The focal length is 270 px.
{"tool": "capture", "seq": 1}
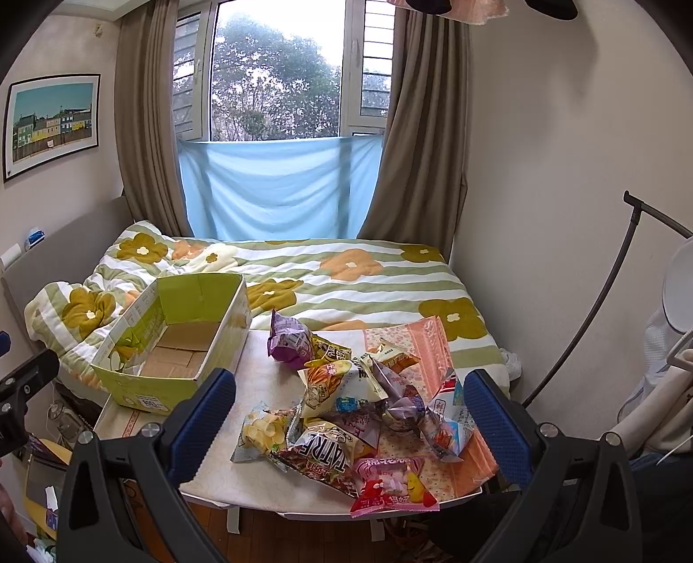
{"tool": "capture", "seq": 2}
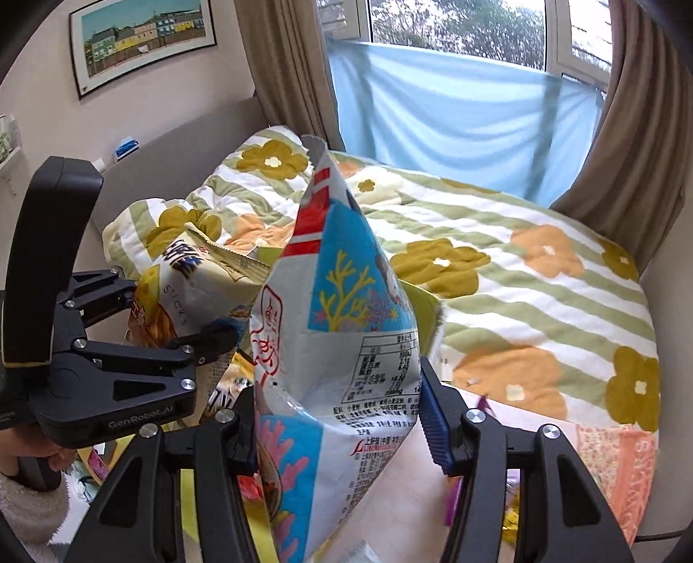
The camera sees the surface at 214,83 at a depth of 85.6 centimeters.
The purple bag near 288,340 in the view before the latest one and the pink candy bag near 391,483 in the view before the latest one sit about 26.2 centimeters from each other.
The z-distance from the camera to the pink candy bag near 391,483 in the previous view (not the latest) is 23.3 centimeters.
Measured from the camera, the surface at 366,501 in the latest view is 19.7 centimeters away.
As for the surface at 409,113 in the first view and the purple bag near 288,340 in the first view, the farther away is the surface at 409,113 in the first view.
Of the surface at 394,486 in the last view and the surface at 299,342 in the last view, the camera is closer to the surface at 299,342 in the last view.
